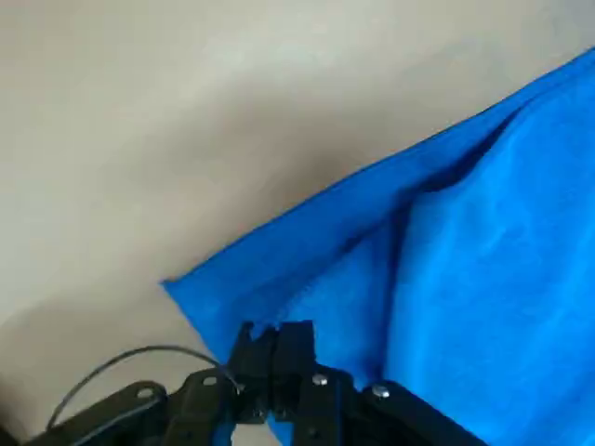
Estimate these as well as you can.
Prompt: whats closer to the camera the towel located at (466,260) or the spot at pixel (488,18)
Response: spot at pixel (488,18)

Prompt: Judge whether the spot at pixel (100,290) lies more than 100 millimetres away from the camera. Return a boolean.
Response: True

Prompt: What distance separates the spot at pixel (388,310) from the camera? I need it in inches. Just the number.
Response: 9

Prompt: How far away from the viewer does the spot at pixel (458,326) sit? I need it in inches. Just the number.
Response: 9

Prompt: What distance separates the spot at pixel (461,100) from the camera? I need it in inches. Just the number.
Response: 8

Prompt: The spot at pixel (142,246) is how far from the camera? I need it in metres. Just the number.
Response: 0.22

